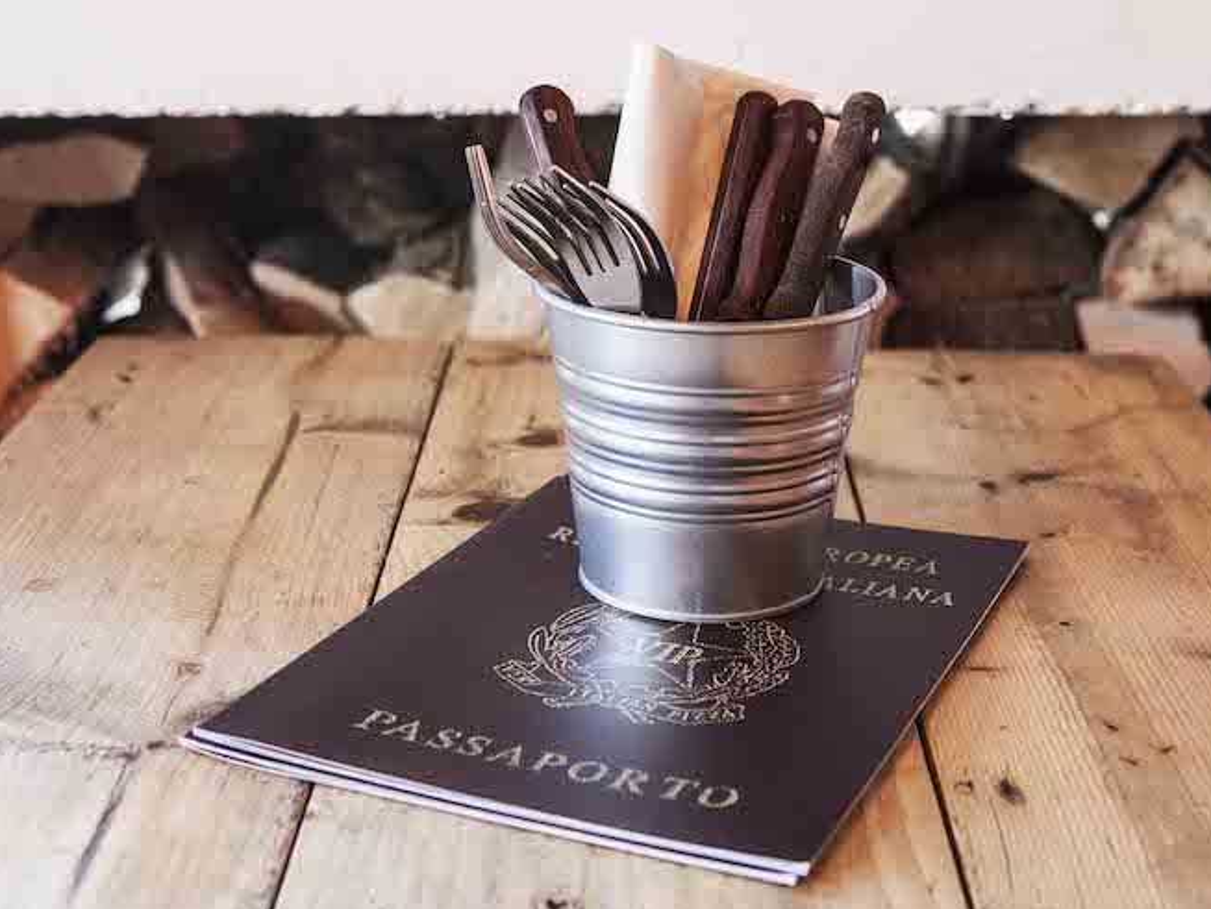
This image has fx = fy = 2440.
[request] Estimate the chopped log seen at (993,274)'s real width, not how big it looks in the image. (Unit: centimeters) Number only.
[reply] 12.7
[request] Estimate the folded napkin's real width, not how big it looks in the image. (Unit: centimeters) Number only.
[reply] 7.9
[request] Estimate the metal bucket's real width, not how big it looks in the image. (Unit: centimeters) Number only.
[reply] 11.1
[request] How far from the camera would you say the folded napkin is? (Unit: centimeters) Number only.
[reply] 92.2
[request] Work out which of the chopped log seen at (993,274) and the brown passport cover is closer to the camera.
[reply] brown passport cover
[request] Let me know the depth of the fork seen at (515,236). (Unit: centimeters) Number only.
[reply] 88.8
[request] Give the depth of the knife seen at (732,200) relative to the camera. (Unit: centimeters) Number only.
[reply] 90.0
